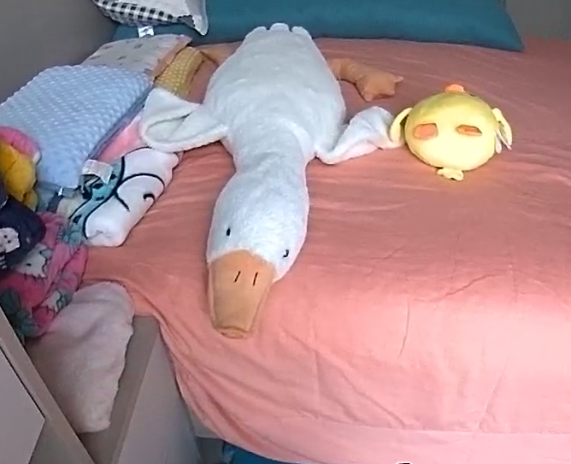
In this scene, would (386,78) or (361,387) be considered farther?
(386,78)

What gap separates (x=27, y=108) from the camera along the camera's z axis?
2.920 feet

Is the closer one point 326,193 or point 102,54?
point 326,193

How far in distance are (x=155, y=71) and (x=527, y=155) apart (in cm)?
91.4

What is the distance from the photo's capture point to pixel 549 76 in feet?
4.700

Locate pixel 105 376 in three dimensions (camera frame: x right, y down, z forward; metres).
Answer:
(-0.220, 0.173, 0.598)

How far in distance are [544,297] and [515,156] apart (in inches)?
15.72

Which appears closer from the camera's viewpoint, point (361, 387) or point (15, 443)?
point (15, 443)

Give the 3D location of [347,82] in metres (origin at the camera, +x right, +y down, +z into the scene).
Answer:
(0.158, -0.377, 1.277)

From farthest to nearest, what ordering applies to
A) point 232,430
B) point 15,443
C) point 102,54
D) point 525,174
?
point 102,54 > point 525,174 > point 232,430 > point 15,443

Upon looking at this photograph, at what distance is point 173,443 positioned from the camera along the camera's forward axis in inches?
30.35

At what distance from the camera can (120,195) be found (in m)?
0.811

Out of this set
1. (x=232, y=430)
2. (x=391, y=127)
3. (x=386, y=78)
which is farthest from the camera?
(x=386, y=78)

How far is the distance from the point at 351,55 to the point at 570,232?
95.6 cm

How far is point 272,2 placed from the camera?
5.484 feet

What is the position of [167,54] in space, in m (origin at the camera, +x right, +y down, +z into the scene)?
(-0.316, -0.518, 1.418)

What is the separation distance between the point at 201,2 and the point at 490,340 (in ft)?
4.832

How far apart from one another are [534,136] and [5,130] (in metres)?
1.033

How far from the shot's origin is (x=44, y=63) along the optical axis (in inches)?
50.95

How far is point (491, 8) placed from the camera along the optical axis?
1663 millimetres

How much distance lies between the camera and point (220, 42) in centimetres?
167.0

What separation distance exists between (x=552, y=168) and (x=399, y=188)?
1.144 ft

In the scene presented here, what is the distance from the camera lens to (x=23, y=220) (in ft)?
1.999
